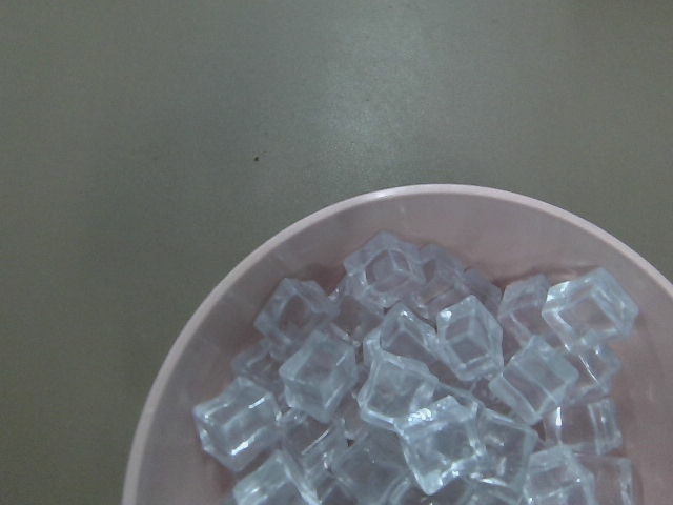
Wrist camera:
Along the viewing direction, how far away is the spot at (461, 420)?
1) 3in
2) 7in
2
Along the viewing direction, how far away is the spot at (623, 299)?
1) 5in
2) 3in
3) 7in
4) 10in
3
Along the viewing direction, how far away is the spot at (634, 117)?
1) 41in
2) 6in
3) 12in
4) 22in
3
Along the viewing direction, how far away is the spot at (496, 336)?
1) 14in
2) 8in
2
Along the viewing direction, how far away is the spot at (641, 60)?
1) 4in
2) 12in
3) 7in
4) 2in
2
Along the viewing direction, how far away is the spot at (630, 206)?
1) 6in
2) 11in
2
